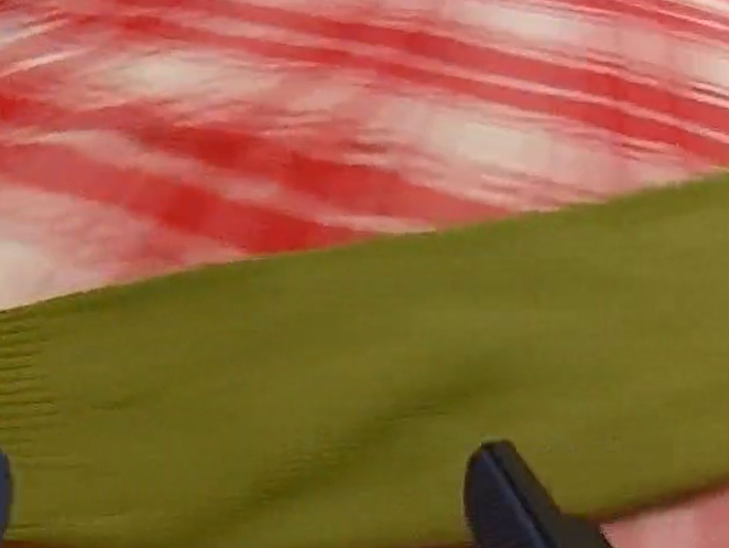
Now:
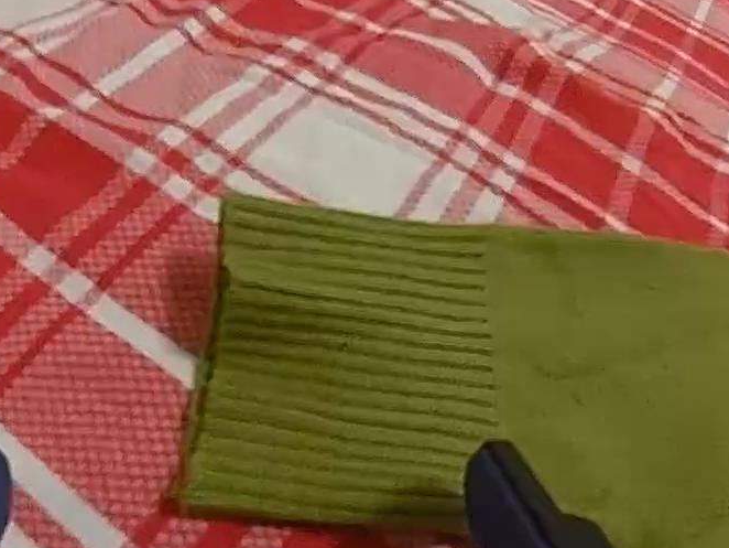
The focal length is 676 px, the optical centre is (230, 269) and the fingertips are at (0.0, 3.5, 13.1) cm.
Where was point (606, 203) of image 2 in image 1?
[224, 234]
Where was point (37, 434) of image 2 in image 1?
out of view
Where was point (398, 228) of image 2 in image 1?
out of view
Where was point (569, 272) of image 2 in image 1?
[136, 316]
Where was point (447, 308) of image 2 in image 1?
[15, 373]
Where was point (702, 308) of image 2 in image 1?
[277, 313]
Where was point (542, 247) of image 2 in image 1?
[112, 302]
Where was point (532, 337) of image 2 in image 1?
[91, 379]
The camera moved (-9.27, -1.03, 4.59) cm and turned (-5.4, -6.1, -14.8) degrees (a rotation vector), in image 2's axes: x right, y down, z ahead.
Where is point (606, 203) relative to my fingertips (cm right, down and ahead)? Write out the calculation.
Match in image 1: (224, 234)
Lens distortion: too large to triangulate
Depth by eye ~ 18.8 cm
Right of the camera ~ 11.8 cm
Down from the camera ~ -2.1 cm
Offset = (right, down, depth) - fingertips = (11.8, -2.1, 18.8) - (0.0, 3.5, 13.1) = (11.8, -5.6, 5.7) cm
Between the fingers? no
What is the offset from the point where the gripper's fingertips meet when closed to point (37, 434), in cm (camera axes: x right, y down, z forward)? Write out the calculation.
Match in image 1: out of view, so can't triangulate
Depth by eye ~ 13.6 cm
Right of the camera ~ -4.1 cm
Down from the camera ~ 3.5 cm
Offset = (right, down, depth) - fingertips = (-4.1, 3.5, 13.6) - (0.0, 3.5, 13.1) = (-4.1, 0.0, 0.5) cm
Between the fingers? maybe
